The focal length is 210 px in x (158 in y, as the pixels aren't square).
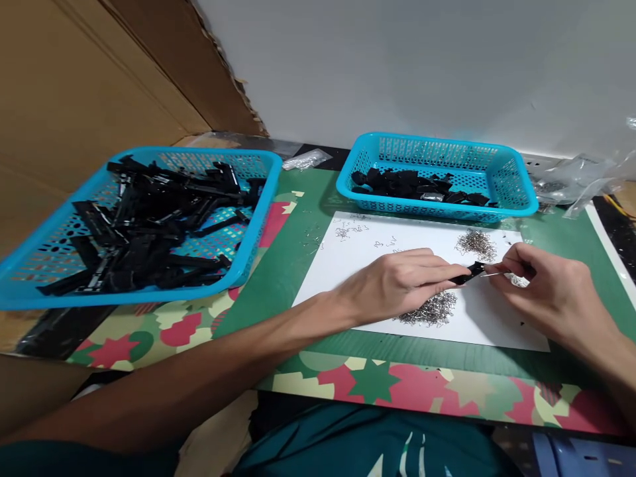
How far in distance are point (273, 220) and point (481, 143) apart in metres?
0.389

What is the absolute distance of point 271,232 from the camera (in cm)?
34.5

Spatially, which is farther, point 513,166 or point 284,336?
point 513,166

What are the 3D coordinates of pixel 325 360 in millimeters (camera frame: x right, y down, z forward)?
(9, 166, 230)

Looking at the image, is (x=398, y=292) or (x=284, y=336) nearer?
(x=398, y=292)

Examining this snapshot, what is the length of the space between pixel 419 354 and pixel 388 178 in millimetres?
291

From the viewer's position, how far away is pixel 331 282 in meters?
0.276

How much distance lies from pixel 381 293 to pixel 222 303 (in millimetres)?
194

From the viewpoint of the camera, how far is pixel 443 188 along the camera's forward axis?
297 millimetres

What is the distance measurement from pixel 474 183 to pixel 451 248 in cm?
19.6

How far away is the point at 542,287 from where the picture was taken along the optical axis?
13.6cm

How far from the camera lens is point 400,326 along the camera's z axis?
0.225m

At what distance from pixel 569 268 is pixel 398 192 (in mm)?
224

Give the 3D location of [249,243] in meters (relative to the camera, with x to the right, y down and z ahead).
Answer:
(-0.066, 0.007, 0.263)

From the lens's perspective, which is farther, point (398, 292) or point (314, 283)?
point (314, 283)

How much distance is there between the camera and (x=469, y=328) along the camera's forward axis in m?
0.202

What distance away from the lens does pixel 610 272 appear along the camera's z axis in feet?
0.600

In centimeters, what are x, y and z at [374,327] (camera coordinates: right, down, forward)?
(6.2, 13.3, 23.3)

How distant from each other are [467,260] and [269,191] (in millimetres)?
291

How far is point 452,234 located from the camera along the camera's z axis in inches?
10.76

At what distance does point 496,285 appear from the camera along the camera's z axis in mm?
182
